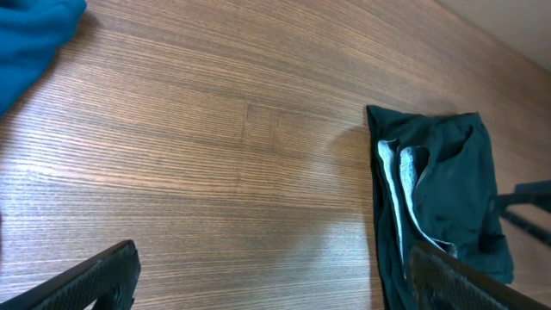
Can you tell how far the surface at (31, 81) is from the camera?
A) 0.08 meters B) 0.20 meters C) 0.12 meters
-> B
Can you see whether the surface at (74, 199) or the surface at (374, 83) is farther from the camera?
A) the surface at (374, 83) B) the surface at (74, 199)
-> A
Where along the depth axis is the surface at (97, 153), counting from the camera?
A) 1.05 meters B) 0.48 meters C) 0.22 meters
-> C
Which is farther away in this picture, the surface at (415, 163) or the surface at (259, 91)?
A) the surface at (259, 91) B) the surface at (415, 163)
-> B
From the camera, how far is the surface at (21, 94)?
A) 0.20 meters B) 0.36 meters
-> A
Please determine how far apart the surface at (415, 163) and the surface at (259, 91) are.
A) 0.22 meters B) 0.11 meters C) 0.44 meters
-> A
